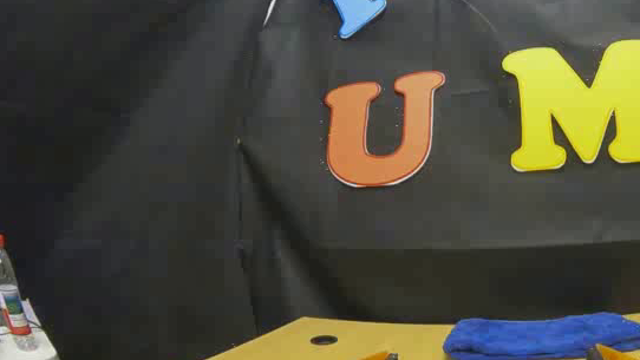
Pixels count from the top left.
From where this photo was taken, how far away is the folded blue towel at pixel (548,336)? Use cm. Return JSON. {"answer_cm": 45.9}
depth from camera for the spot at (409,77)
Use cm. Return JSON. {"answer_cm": 83.8}
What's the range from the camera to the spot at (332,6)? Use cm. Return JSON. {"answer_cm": 103.5}
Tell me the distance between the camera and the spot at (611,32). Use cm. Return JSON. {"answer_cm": 55.3}
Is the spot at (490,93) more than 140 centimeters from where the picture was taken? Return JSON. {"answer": false}
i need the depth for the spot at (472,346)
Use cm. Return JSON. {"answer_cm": 49.0}
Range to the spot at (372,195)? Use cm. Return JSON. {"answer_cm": 83.3}
